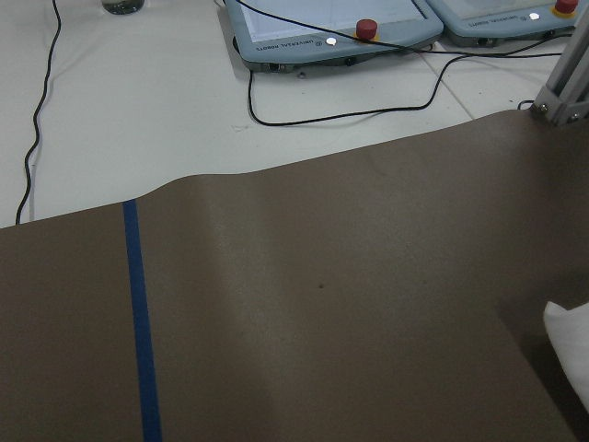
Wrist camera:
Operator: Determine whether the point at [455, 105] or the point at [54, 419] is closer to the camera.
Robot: The point at [54, 419].
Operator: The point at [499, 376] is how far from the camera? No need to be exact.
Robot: About 257 mm.
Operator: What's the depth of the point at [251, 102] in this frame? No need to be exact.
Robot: About 570 mm.
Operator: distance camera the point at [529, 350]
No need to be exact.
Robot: About 266 mm.
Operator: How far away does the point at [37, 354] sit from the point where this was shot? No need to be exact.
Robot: About 265 mm.
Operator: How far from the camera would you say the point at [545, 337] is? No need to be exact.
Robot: About 271 mm.
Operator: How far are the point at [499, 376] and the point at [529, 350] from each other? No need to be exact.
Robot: About 28 mm.
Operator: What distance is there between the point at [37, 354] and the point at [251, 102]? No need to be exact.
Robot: About 403 mm.
